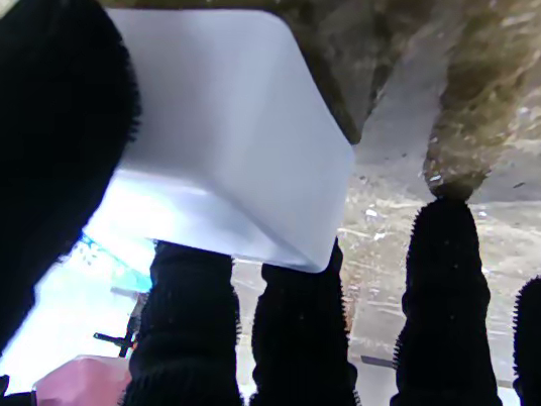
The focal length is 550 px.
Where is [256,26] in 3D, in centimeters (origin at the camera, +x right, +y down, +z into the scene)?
(-0.2, -2.6, 8.3)

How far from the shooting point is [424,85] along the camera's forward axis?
10.0cm

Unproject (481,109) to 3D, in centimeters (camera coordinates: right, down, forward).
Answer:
(4.0, -1.8, 10.3)

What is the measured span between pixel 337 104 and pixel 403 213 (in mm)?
63

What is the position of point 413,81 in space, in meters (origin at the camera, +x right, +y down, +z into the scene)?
(0.026, -0.022, 0.100)

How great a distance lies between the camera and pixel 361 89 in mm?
106

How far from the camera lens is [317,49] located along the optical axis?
0.098 m

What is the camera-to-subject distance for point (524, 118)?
0.336 feet

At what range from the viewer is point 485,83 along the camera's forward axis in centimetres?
9.5

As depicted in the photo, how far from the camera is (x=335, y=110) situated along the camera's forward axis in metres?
0.117

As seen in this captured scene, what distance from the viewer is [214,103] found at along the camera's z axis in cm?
7.7

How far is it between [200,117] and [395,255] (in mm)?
147

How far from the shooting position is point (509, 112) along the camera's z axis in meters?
0.102

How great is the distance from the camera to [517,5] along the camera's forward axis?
0.253ft
